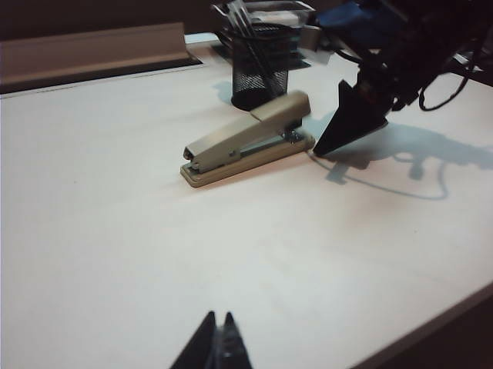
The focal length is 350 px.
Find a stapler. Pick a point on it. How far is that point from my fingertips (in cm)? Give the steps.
Where the fingertips would meet: at (218, 325), depth ≈ 9.5 cm
Stapler: at (266, 136), depth ≈ 36.4 cm
Forward = object depth − fingertip depth = 36.4 − 9.5 = 26.9 cm
Right of the fingertips ≈ 2.3 cm
Down from the fingertips ≈ -8.9 cm
Total distance = √(forward² + right² + down²) = √(26.9² + 2.3² + (-8.9)²) = 28.4 cm
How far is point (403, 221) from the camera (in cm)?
31.2
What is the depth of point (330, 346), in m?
0.219
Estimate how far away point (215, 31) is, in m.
0.732
